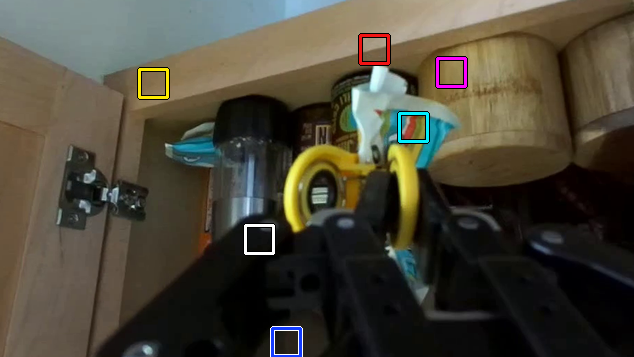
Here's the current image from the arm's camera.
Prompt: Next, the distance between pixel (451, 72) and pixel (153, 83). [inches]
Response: About 9.2 in.

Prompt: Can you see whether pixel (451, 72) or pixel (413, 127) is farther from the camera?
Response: Pixel (451, 72).

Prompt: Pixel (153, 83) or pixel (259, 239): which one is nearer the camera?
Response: Pixel (259, 239).

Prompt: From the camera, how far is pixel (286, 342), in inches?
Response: About 4.7 in.

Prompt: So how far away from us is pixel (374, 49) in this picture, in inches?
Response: About 12.3 in.

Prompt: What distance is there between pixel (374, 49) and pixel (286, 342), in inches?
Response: About 9.1 in.

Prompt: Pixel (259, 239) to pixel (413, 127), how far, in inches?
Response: About 3.5 in.

